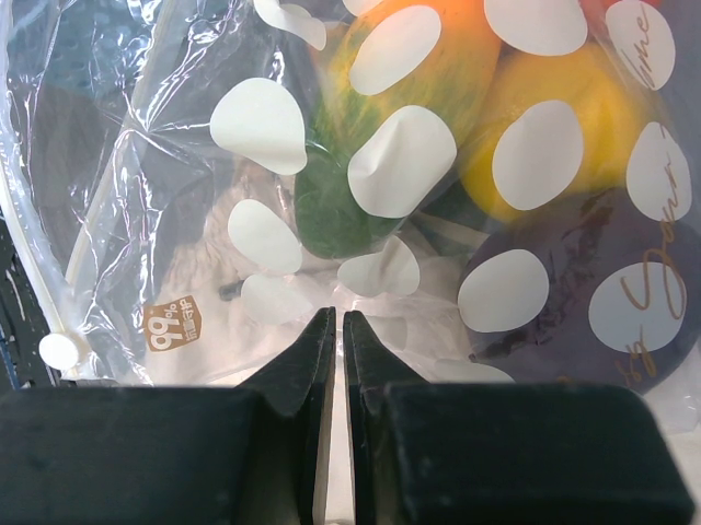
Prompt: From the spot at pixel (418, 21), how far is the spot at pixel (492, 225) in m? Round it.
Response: 0.06 m or so.

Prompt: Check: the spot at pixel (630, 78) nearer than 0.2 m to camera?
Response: yes

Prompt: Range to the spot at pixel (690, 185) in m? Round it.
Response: It's 0.13 m away.

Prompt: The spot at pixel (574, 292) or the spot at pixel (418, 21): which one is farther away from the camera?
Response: The spot at pixel (574, 292) lies farther out.

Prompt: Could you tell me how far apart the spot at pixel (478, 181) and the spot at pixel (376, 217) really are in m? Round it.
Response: Best guess: 0.03 m.

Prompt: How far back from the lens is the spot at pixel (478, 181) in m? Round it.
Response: About 0.12 m from the camera.

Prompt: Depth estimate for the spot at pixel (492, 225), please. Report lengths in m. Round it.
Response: 0.13 m, roughly.

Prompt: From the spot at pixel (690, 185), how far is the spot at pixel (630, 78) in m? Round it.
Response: approx 0.04 m

